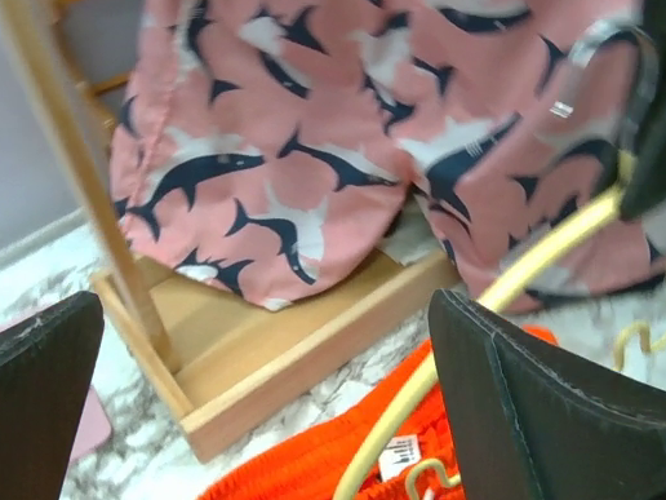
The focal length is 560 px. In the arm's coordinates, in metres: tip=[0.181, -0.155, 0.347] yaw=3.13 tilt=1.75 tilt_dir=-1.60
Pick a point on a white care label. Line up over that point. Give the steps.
White care label: at (402, 459)
Where the gripper would land: below the image
Offset right in the image ≈ 0.058 m
Offset up in the image ≈ 0.101 m
Image right, in the arm's axes = (cos(yaw), sin(yaw)) = (cos(3.13), sin(3.13)) = (-1.000, 0.012)
Image up, in the arm's axes = (-sin(yaw), cos(yaw)) = (-0.012, -1.000)
Move = offset right · image right + offset up · image up = 0.058 · (-1.000, 0.012) + 0.101 · (-0.012, -1.000) = (-0.059, -0.100) m
Target = tip + move = (0.181, -0.155) + (-0.059, -0.100) = (0.122, -0.255) m
Distance to move = √((-0.059)² + (-0.100)²) = 0.116 m
Lined up to begin with (within 0.02 m)? 0.116 ≥ 0.02, so no
